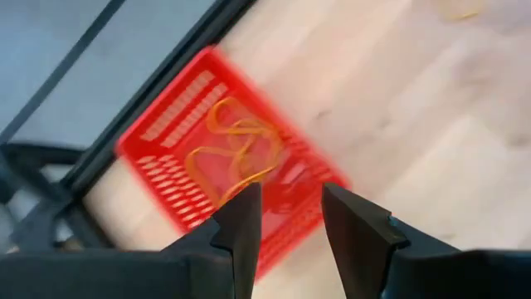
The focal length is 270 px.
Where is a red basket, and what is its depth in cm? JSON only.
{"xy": [209, 138], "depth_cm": 25.5}
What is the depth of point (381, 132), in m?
0.22
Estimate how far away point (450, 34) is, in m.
0.22
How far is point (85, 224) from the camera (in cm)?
25.8
